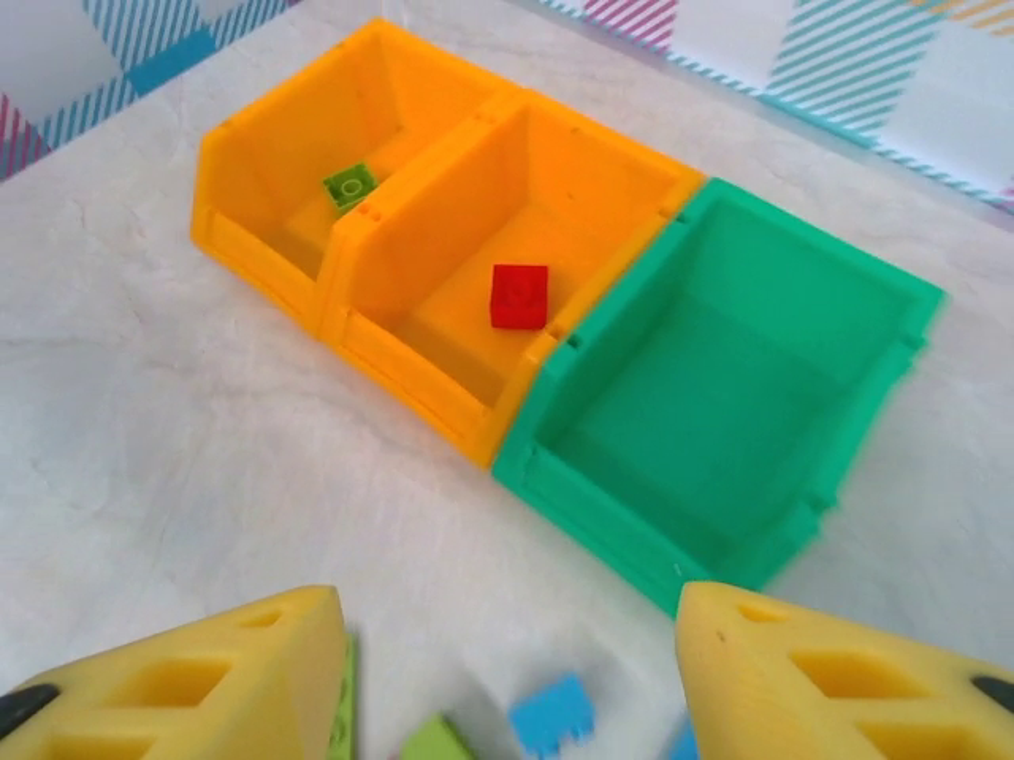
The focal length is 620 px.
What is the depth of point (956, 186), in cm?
42.0
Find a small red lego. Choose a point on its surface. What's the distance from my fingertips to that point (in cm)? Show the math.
Where the fingertips would meet: pixel (509, 616), depth ≈ 9.3 cm
Small red lego: pixel (518, 300), depth ≈ 34.8 cm
Ahead = object depth − fingertip depth = 34.8 − 9.3 = 25.5 cm
Right of the fingertips ≈ 0.9 cm
Down from the fingertips ≈ -8.1 cm
Straight-line distance = √(ahead² + right² + down²) = √(25.5² + 0.9² + (-8.1)²) = 26.8 cm
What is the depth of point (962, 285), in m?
0.366
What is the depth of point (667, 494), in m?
0.313
